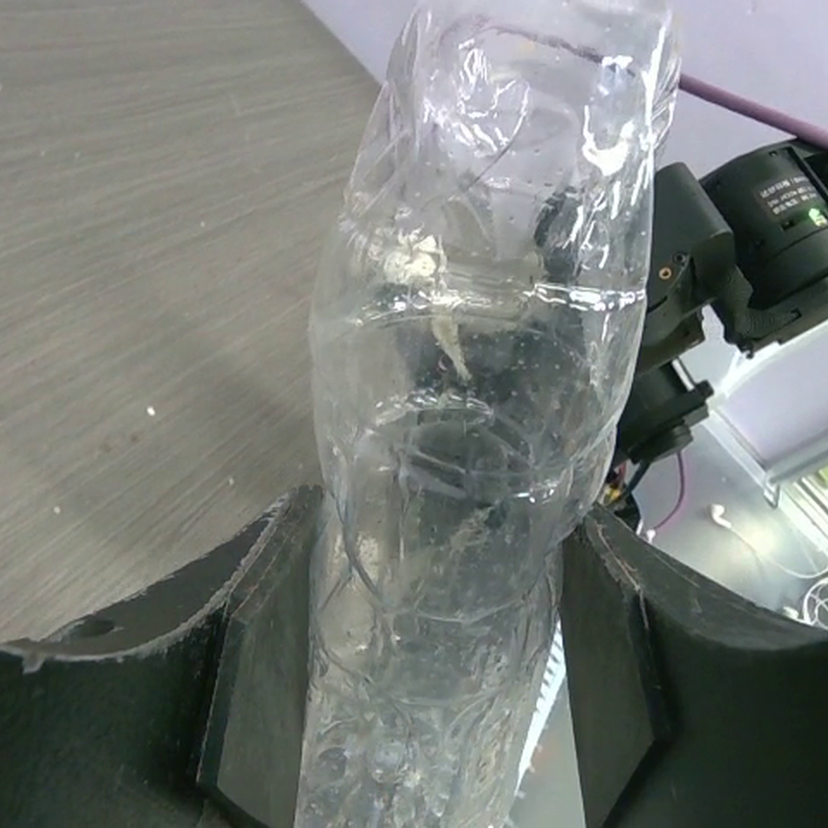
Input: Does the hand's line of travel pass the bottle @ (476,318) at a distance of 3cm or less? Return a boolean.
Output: False
